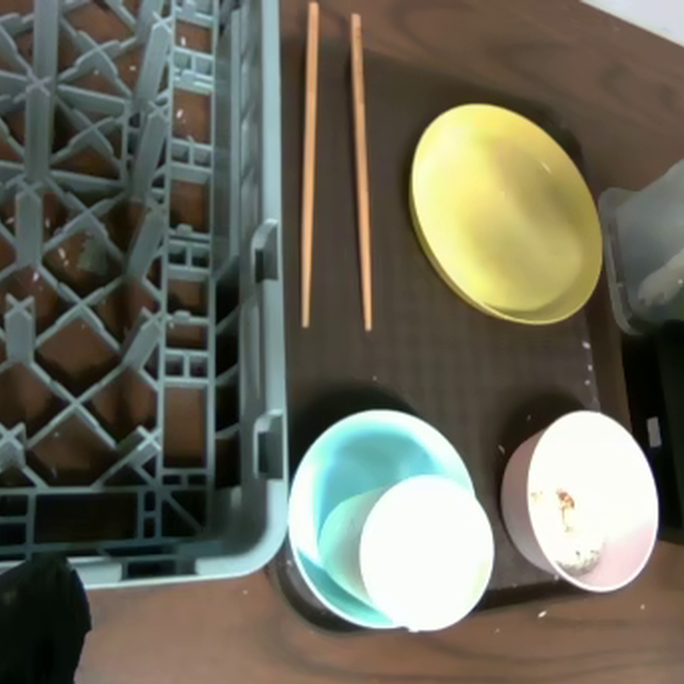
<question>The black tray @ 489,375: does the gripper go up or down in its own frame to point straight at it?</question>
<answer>You'd move down.</answer>
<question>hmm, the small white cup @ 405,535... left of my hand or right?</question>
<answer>For the small white cup @ 405,535, it's right.</answer>
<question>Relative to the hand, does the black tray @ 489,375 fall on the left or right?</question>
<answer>Right.</answer>
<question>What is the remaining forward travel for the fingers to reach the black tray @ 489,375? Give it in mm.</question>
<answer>Looks like 356 millimetres.</answer>
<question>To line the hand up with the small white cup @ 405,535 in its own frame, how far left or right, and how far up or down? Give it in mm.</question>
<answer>Move 12 millimetres right and 147 millimetres down.</answer>
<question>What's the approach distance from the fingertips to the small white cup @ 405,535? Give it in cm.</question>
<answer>Roughly 18 centimetres ahead of the tips.</answer>
